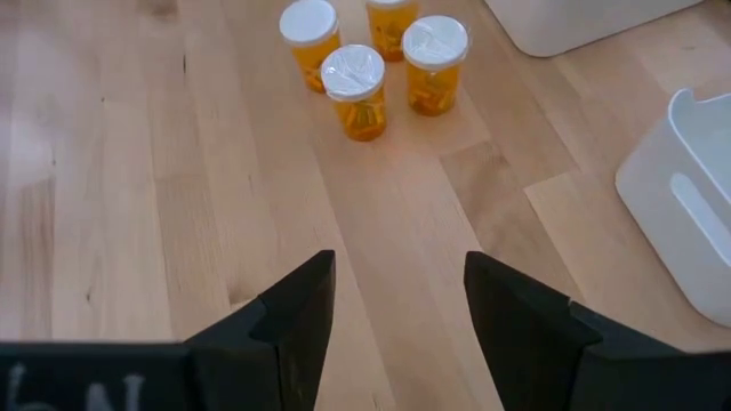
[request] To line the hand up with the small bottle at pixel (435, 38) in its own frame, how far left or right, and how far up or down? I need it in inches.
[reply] To line the gripper up with the small bottle at pixel (435, 38) in its own frame, it should move 1.4 in right and 2.9 in up.
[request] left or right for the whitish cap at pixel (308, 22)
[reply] Left!
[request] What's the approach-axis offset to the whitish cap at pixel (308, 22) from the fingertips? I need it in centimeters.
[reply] I'd say 21.1 cm.
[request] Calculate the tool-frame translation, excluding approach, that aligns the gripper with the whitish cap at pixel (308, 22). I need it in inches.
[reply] To line the gripper up with the whitish cap at pixel (308, 22) in its own frame, it should move 2.1 in left and 3.4 in up.
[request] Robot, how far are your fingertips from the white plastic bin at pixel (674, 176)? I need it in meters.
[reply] 0.199 m in a straight line.
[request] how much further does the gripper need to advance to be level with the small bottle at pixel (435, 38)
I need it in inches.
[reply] 7.2 in forward.
